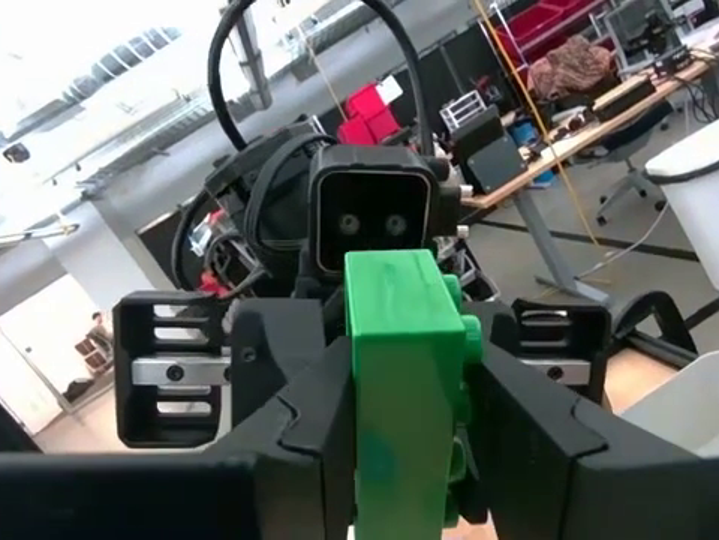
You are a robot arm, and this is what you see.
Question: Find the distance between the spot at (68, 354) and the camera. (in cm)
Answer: Around 460.5 cm.

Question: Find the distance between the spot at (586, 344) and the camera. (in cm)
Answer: Around 19.3 cm.

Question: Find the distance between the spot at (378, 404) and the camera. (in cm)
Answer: Around 8.4 cm.

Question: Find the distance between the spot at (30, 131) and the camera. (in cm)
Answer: Around 394.3 cm.

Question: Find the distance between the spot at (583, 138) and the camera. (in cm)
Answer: Around 219.0 cm.

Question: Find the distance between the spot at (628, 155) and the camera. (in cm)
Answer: Around 302.2 cm.

